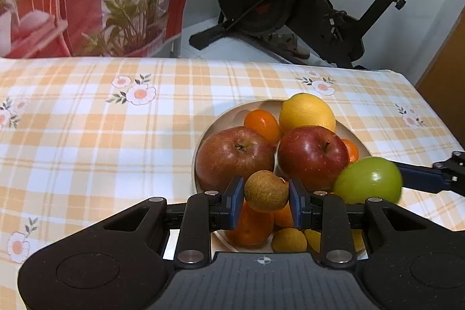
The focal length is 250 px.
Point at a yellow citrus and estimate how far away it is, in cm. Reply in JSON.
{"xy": [307, 113], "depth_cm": 25.4}
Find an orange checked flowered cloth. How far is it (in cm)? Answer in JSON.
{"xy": [84, 130], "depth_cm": 22.6}
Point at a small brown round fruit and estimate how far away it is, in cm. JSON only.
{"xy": [266, 191], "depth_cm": 14.1}
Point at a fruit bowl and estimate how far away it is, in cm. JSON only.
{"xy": [223, 117], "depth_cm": 25.8}
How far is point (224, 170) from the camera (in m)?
0.185
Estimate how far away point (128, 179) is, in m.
0.208
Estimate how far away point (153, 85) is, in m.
0.301
